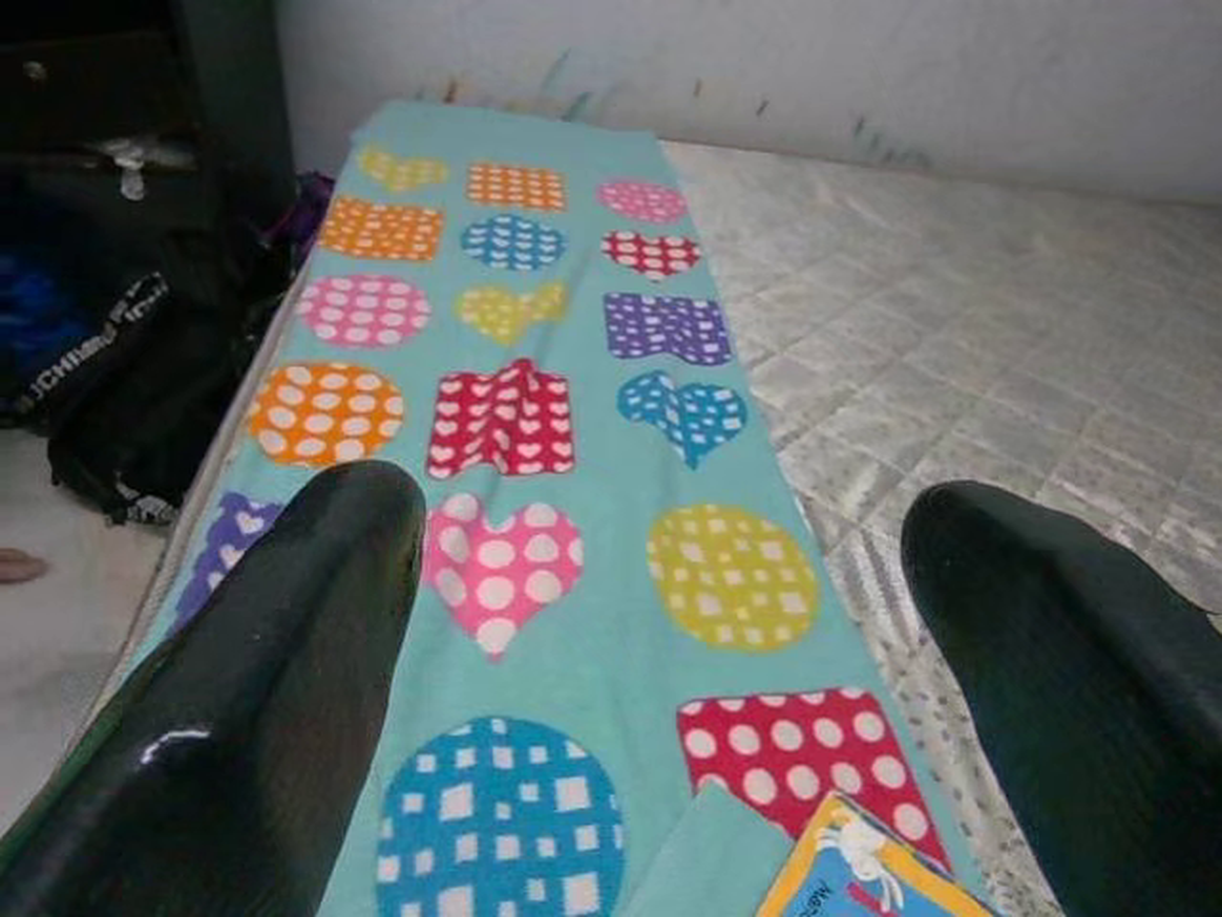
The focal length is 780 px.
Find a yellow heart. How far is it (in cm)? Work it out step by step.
Location: (499, 314)
Endpoints: (461, 318), (566, 310)
Apparent size = √((566 − 461)² + (318 − 310)²) = 105 px
True size ≈ 10.9 cm
Depth = focal length × true size / apparent size = 780 × 10.9 / 105 = 81.0 cm
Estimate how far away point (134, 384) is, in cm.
102.4
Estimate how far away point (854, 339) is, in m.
0.87
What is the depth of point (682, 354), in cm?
78.4
